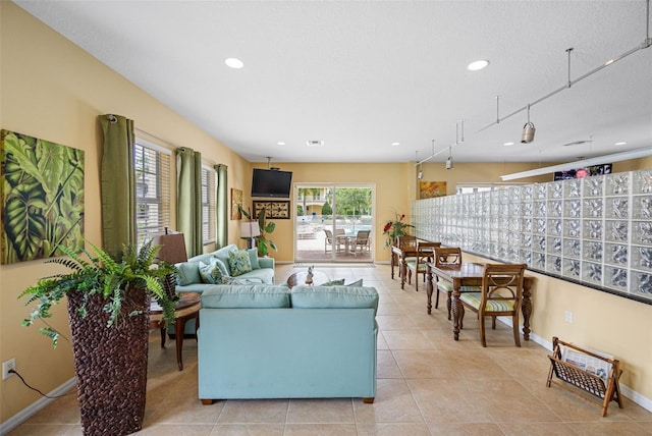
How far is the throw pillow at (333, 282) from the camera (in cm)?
269.5
